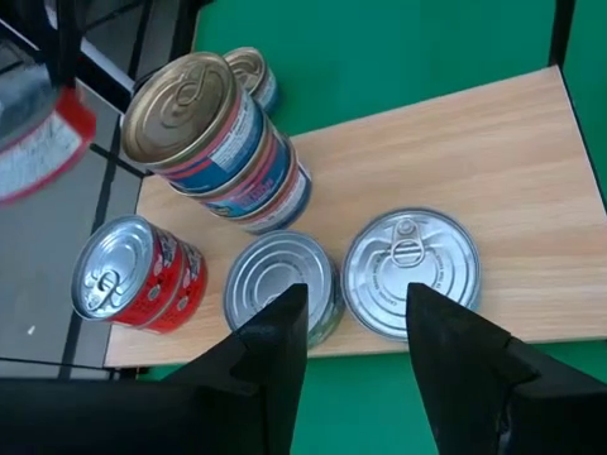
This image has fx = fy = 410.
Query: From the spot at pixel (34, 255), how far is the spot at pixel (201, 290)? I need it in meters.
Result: 2.134 meters
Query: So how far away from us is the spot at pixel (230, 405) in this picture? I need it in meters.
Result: 0.044 meters
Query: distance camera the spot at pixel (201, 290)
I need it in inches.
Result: 13.6 inches
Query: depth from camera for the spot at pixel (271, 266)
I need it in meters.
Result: 0.297 meters
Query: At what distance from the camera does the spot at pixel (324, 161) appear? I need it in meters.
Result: 0.352 meters
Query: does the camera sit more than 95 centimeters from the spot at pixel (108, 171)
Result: yes
